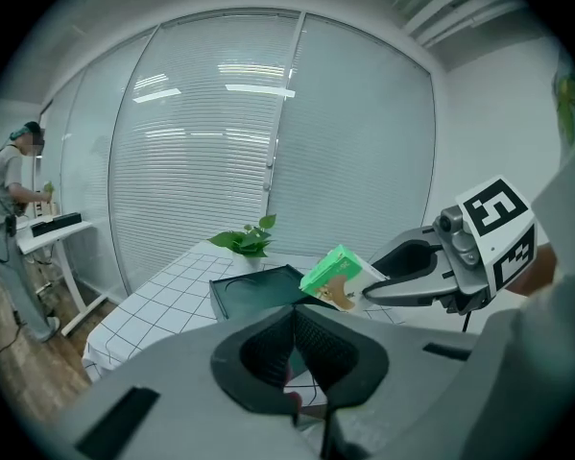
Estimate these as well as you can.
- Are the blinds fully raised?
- No, they're lowered.
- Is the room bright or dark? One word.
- Bright
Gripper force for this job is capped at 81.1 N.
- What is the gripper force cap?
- The gripper force is capped at 81.1 N.
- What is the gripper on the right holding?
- A green and white packet.
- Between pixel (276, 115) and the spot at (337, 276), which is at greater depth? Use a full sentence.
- Depth comparison of pixel (276, 115) and the spot at (337, 276): the farther is pixel (276, 115).
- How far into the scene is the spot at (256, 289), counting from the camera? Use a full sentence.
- From where the picture was taken, the spot at (256, 289) is about 0.335 metres away.
